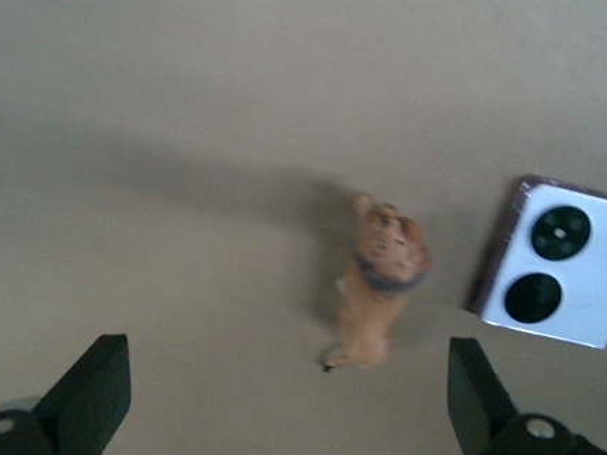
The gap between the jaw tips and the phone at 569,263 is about 18.4 cm.
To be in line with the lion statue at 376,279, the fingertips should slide 3.2 cm to the right.
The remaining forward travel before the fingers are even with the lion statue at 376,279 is 6.6 cm.
